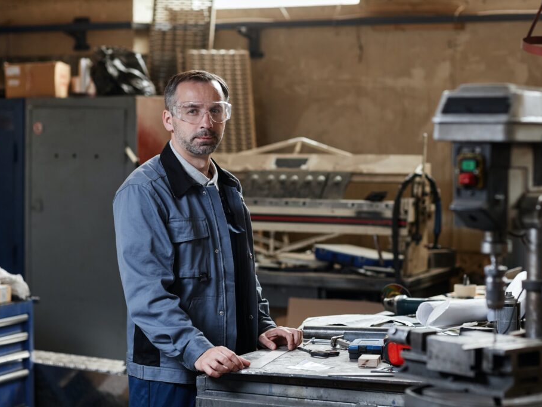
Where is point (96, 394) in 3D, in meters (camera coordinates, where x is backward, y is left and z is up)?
(-3.98, 0.86, -0.95)

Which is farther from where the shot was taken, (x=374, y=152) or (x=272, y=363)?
(x=374, y=152)

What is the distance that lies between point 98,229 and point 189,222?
3.08 meters

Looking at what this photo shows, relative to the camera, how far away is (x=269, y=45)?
5766 mm

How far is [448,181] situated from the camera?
5.34 metres

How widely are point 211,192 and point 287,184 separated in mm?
2526

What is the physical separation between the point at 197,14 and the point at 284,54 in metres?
0.67

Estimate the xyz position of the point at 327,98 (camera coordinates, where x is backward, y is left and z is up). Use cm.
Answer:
(-564, -39, 73)

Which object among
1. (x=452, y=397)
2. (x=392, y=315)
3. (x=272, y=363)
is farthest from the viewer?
(x=392, y=315)

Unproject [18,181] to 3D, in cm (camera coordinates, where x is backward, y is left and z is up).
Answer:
(-528, 166, 15)

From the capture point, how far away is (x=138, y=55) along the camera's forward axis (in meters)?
5.19

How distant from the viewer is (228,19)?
586cm

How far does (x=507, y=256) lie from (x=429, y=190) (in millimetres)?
558

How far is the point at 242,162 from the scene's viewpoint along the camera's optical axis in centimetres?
489

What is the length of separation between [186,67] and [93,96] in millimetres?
686

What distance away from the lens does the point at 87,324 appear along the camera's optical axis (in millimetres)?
5080

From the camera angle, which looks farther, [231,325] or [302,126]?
[302,126]

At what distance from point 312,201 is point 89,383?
1.51 metres

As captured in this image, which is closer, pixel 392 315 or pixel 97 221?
pixel 392 315

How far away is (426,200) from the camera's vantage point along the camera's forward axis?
4.43 m

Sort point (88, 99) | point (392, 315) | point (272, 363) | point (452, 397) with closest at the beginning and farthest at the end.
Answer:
1. point (452, 397)
2. point (272, 363)
3. point (392, 315)
4. point (88, 99)

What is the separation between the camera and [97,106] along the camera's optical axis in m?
4.99

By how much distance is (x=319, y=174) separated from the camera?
464 centimetres
